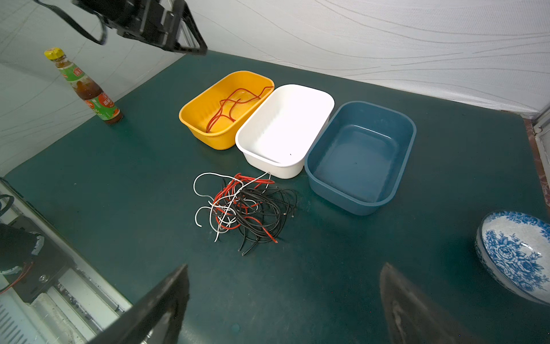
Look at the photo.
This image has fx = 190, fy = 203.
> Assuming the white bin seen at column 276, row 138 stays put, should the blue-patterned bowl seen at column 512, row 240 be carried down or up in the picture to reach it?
Up.
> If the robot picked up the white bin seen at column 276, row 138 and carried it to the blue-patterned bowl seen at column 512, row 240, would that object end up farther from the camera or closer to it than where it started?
Closer.
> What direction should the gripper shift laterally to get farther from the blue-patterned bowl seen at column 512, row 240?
Left.
